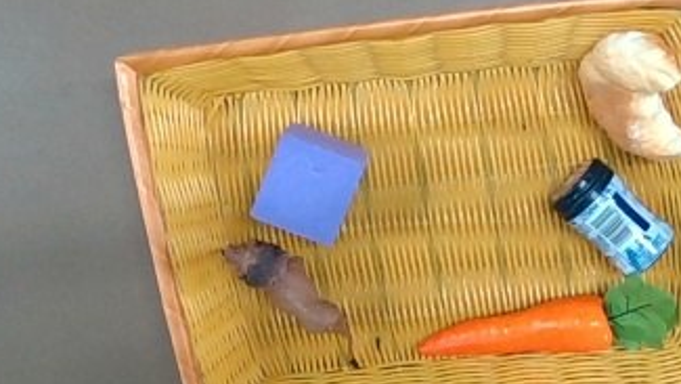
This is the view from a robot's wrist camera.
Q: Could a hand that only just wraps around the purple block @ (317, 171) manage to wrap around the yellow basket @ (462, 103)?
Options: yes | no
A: no
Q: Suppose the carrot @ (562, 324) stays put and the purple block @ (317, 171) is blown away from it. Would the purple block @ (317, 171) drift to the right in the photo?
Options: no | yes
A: no
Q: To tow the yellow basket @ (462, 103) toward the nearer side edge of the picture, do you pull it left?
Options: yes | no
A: no
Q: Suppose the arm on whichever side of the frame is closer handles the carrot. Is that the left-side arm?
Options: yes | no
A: no
